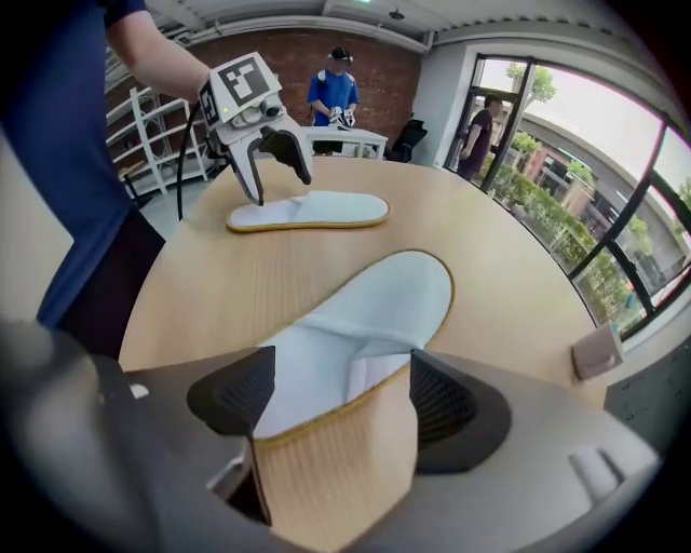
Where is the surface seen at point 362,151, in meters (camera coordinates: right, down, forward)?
(0.225, -1.371, 1.626)

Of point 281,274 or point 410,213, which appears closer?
point 281,274

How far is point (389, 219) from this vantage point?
0.909 feet

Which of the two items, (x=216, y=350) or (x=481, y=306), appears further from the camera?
(x=481, y=306)

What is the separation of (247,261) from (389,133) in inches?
147.77

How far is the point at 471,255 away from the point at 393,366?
0.245 metres

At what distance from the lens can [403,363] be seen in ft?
0.425

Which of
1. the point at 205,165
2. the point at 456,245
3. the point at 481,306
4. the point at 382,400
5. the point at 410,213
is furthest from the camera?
the point at 205,165

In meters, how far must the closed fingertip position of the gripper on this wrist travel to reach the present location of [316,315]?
0.038

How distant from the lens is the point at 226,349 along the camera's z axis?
120 mm

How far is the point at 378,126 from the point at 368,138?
7.024 feet

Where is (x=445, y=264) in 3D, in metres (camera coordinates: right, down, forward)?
(0.154, -0.010, 0.221)

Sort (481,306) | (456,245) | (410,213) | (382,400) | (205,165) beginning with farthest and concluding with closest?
(205,165)
(410,213)
(456,245)
(481,306)
(382,400)

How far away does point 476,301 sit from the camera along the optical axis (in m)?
0.182

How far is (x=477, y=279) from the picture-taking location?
0.209 metres

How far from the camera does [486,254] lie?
254 mm

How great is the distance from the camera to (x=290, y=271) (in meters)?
0.182

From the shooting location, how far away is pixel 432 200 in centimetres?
37.0

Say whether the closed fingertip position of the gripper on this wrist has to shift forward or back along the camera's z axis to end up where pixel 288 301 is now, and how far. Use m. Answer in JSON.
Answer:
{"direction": "forward", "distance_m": 0.052}

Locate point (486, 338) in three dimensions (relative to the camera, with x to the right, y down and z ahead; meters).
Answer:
(0.171, 0.081, 0.148)

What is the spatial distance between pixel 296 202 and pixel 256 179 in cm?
8.6

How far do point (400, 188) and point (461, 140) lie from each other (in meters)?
2.926

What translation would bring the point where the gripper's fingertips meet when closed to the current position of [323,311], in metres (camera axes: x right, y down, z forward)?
(-0.010, -0.016, 0.036)

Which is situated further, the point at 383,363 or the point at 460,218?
the point at 460,218

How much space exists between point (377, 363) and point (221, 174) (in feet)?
1.924

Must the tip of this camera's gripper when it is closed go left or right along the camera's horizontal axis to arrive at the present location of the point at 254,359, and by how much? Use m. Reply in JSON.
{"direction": "left", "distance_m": 0.036}

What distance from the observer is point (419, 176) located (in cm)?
49.4
